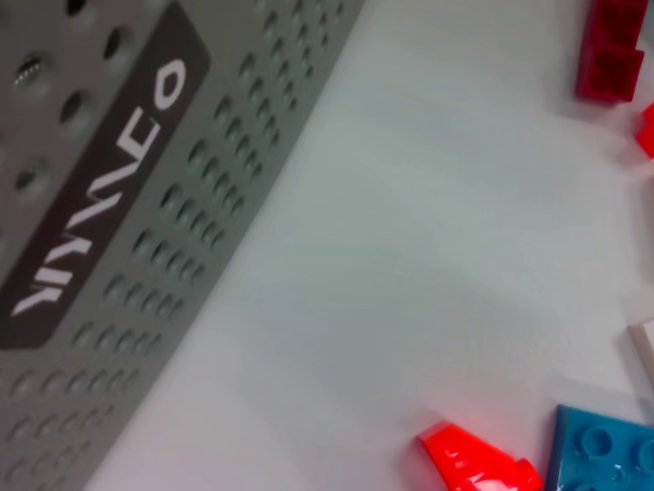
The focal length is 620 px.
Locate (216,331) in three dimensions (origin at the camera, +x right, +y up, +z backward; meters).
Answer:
(-0.033, -0.026, -0.195)

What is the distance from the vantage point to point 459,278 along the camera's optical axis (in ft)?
0.641

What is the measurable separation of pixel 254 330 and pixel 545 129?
0.374 feet

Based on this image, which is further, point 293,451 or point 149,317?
point 293,451

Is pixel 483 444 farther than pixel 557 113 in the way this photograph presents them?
No

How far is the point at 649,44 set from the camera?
20.9cm

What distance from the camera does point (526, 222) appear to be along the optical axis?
0.198 meters

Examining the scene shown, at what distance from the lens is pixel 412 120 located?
206mm

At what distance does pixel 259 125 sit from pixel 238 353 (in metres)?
0.077

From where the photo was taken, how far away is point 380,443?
187mm

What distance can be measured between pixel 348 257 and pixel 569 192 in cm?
7.3

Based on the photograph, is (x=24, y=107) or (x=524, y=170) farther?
(x=524, y=170)

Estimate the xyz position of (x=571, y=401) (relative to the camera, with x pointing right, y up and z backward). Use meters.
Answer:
(0.075, -0.046, -0.188)

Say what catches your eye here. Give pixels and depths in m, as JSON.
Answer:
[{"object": "small black label", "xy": [96, 201], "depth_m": 0.097}]

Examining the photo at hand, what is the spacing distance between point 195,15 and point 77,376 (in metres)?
0.074

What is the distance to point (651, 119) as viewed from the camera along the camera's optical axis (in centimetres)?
19.5

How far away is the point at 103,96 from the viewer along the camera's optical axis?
0.086 meters

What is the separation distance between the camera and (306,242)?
19.9 cm
